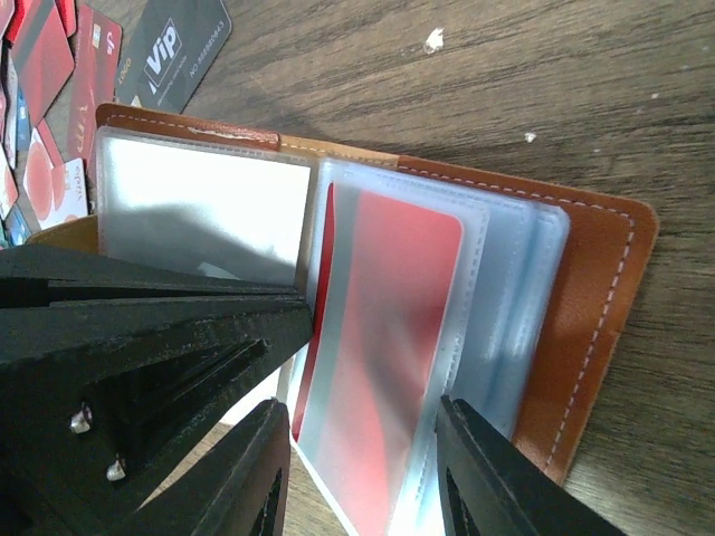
Question: In a depth visualization where nearer surfaces are drawn brighter, which would appear darker, the black VIP card seen at <180, 36> or the credit card seen at <40, 55>?
Answer: the credit card

Question: Shove the credit card seen at <40, 55> toward the black VIP card seen at <180, 36>: does it go right or left in this picture?
Answer: right

Question: Which way should the gripper drift, right or left, to bump into the credit card seen at <40, 55>?
Answer: left

Question: If the robot shifts sideways to the camera's right, does it go away from or toward the black VIP card seen at <180, 36>?
Answer: away from

